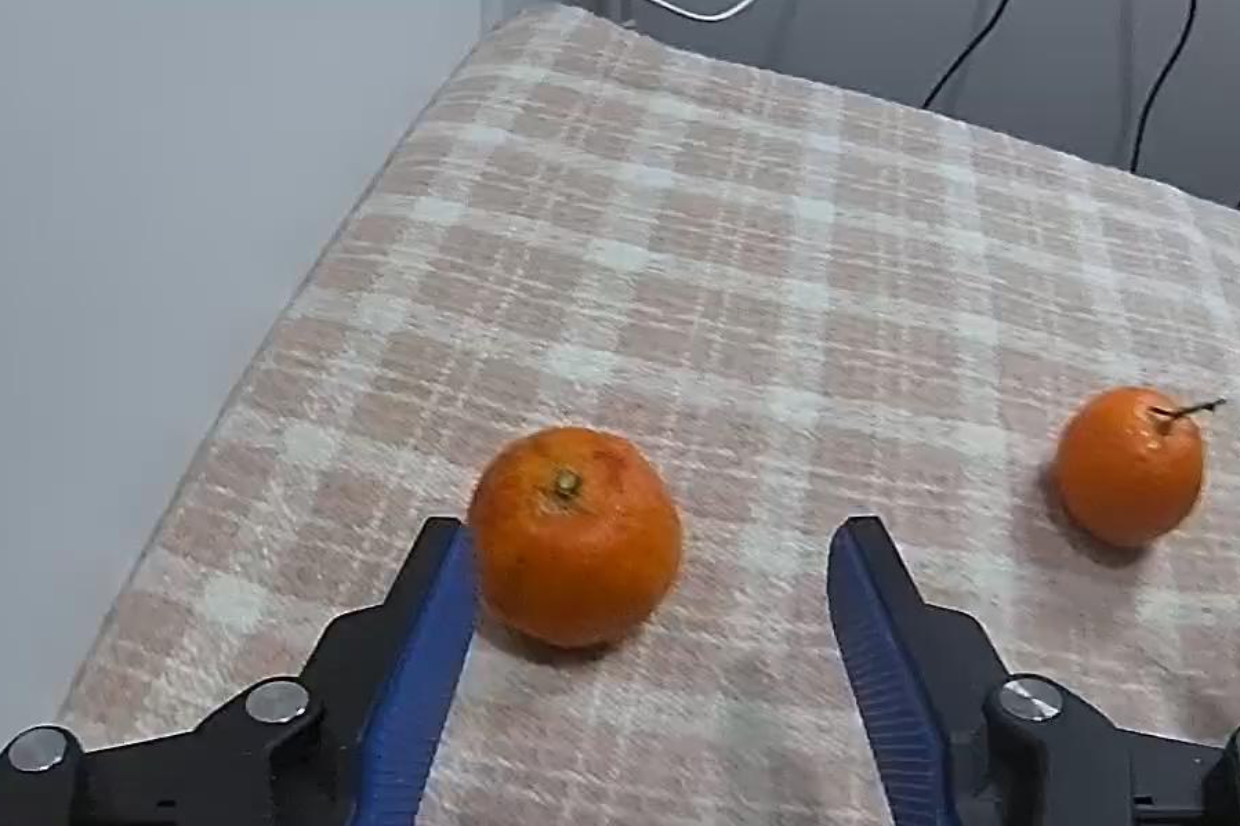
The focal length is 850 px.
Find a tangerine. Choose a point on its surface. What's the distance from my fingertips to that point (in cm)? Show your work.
Where the fingertips would meet: pixel (653, 541), depth ≈ 13.1 cm
Tangerine: pixel (576, 538), depth ≈ 13.4 cm
Ahead = object depth - fingertip depth = 13.4 - 13.1 = 0.3 cm
Right of the fingertips ≈ -1.2 cm
Down from the fingertips ≈ 0.0 cm
Straight-line distance = √(ahead² + right² + down²) = √(0.3² + (-1.2)² + 0.0²) = 1.2 cm
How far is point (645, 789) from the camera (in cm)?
12.8
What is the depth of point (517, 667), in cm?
14.2
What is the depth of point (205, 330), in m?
0.160
